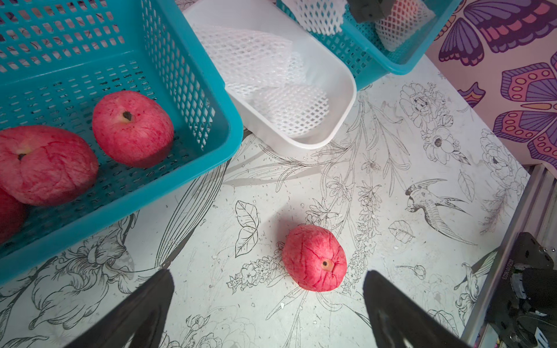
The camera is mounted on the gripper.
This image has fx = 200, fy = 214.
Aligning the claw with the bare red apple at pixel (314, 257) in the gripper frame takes 4.7 centimeters right and 8.1 centimeters down.
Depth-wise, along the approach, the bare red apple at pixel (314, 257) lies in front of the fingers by 8.2 centimeters.
